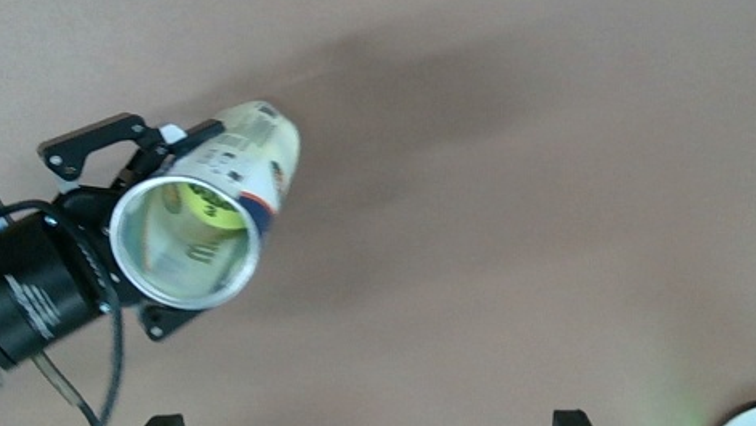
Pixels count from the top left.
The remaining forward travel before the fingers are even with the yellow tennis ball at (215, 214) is 23.5 cm.
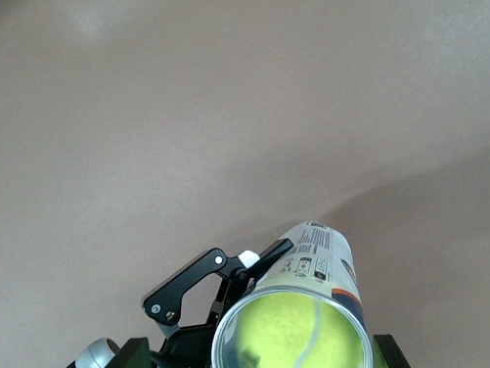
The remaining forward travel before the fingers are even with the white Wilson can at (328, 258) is 4.8 cm.
